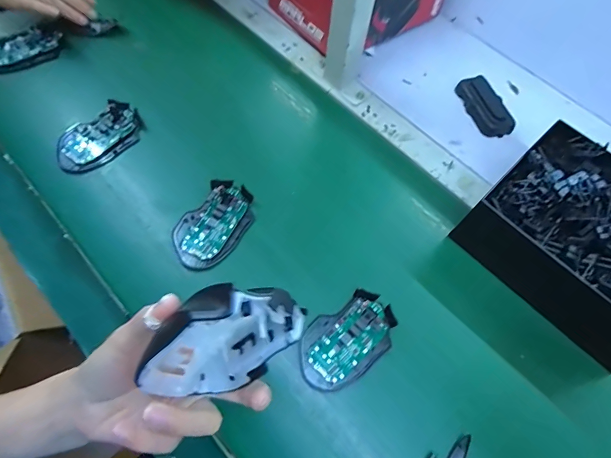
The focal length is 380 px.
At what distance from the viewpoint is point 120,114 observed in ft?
1.71

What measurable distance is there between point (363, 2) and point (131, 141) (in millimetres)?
349

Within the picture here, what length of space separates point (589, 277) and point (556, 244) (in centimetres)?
4.3

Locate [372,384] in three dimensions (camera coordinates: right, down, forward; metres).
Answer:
(0.085, 0.198, 0.482)

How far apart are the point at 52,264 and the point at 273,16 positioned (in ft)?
1.68

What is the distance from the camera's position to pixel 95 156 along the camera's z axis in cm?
49.9

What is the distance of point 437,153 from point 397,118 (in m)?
0.08

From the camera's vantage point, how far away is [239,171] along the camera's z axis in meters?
0.76

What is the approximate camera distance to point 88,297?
1.521 ft

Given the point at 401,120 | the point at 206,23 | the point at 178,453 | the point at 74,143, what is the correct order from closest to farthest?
the point at 178,453 → the point at 74,143 → the point at 401,120 → the point at 206,23

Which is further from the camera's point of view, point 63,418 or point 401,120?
point 401,120

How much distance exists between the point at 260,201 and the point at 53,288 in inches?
16.07

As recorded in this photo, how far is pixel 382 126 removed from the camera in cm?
55.6

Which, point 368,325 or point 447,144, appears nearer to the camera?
point 368,325

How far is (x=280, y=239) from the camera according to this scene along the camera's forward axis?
0.85m

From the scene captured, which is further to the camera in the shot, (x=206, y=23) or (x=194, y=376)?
(x=206, y=23)

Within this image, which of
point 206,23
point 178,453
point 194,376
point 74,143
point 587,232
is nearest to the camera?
point 194,376

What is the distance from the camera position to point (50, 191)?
48.6cm

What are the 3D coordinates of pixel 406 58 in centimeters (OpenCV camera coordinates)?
(16.7, -28.2, 62.7)

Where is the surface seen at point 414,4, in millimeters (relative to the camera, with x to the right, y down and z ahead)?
(172, -355, 599)

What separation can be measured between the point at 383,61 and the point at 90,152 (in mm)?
459

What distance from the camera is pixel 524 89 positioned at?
60.7cm

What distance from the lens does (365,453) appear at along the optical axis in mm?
366
